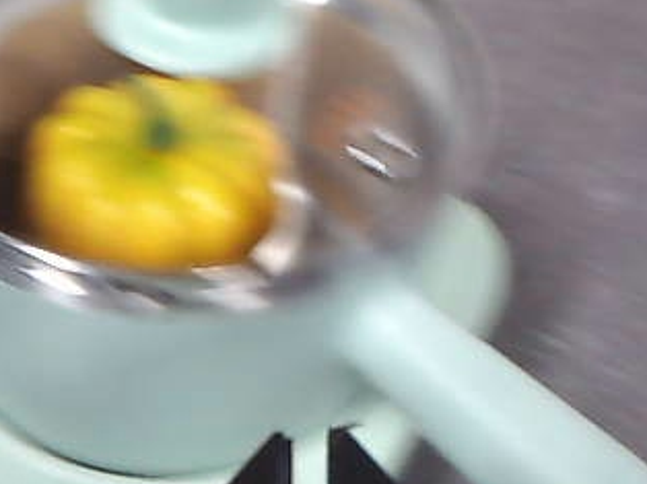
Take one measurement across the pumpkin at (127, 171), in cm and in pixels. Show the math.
Physical size ≈ 7.7 cm
Opposite edges: (26, 167), (273, 178)
Size in pixels = sqrt((273 - 26)^2 + (178 - 167)^2) = 247 px
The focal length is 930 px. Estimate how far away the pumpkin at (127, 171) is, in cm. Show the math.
Distance from the camera = focal length * physical size / size in pixels = 930 * 7.7 / 247 = 29.0 cm
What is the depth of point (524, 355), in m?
0.38
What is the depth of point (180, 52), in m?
0.23
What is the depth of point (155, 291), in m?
0.20
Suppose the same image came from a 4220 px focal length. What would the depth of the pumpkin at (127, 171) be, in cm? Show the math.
Distance from the camera = focal length * physical size / size in pixels = 4220 * 7.7 / 247 = 131.6 cm
